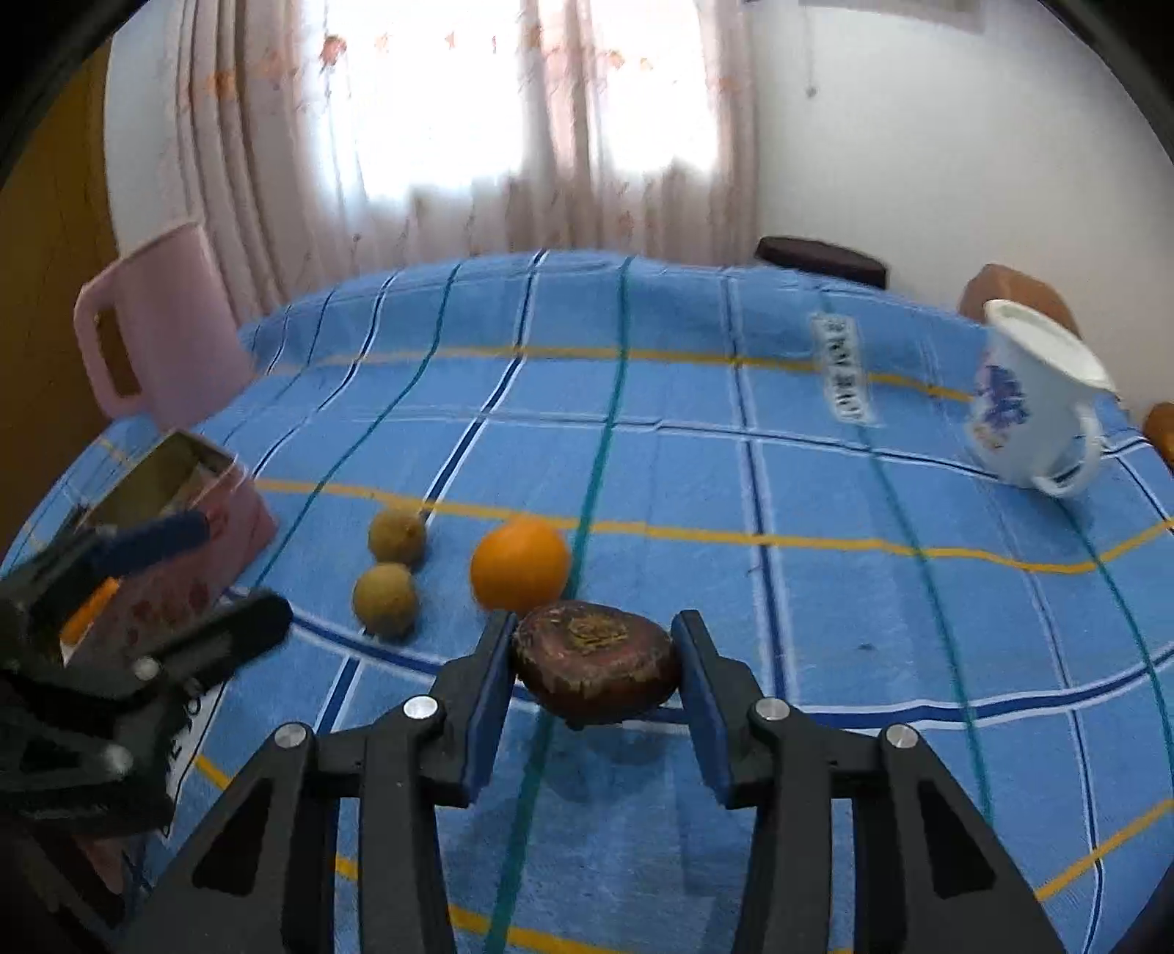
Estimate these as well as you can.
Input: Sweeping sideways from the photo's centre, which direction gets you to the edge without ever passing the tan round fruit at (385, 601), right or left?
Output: Right
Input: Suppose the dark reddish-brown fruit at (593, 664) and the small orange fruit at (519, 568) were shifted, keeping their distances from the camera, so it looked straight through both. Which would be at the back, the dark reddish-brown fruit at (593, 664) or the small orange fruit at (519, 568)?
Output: The small orange fruit
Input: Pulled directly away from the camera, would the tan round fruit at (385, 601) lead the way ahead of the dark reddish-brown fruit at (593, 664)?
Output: Yes
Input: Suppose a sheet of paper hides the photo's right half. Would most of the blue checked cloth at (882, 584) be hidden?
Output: Yes
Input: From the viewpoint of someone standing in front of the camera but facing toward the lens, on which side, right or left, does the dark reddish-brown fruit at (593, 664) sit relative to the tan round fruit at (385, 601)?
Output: Left
